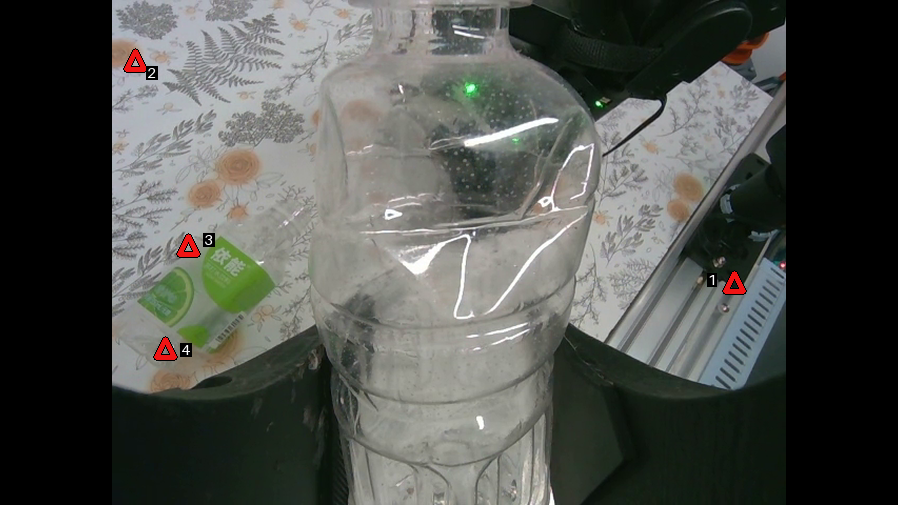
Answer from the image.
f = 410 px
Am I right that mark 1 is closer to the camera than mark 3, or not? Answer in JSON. {"result": false}
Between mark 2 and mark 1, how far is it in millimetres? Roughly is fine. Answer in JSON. {"result_mm": 689}
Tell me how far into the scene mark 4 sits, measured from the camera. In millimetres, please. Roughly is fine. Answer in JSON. {"result_mm": 285}
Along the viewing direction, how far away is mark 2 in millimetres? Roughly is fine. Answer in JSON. {"result_mm": 438}
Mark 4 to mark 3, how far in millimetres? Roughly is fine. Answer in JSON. {"result_mm": 117}
